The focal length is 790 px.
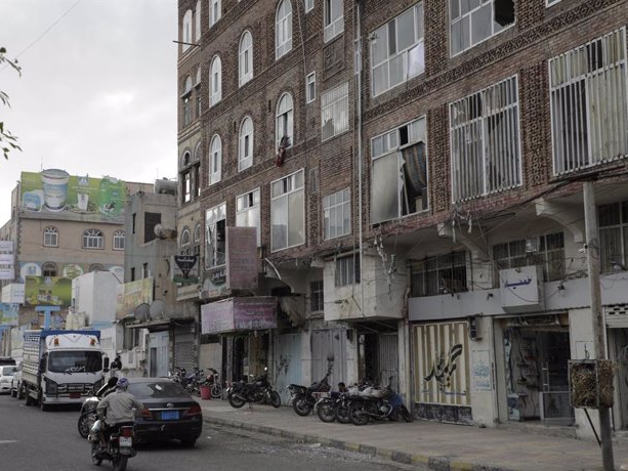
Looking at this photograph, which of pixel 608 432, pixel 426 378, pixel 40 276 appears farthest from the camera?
pixel 40 276

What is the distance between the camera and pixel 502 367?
741 inches

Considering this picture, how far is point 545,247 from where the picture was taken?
1777 cm

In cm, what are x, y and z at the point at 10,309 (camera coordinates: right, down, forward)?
(-2960, 725, 7709)

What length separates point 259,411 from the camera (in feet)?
84.5

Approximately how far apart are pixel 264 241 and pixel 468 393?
11629 millimetres

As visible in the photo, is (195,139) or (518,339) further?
(195,139)

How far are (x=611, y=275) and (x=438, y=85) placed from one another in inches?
275

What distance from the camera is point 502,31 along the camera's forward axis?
1832cm

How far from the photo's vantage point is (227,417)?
23.7 metres

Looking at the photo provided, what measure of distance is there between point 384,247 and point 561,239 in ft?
18.9

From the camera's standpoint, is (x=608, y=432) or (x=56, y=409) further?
(x=56, y=409)

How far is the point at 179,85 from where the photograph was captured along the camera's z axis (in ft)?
128

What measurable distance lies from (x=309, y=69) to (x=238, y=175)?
639 centimetres

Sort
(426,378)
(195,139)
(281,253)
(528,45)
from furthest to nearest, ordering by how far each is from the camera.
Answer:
(195,139) → (281,253) → (426,378) → (528,45)

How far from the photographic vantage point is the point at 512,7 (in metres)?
18.4

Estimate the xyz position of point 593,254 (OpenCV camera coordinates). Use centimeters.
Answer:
(440, 30, 1251)

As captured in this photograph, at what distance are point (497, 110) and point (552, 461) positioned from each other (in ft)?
27.2

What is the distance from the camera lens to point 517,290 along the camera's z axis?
1786 cm

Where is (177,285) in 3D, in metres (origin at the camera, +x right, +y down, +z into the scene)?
(-6.62, 2.42, 38.47)

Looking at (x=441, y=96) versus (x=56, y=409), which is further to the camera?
(x=56, y=409)

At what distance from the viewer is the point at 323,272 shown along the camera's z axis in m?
25.6

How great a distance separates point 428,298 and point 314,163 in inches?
279
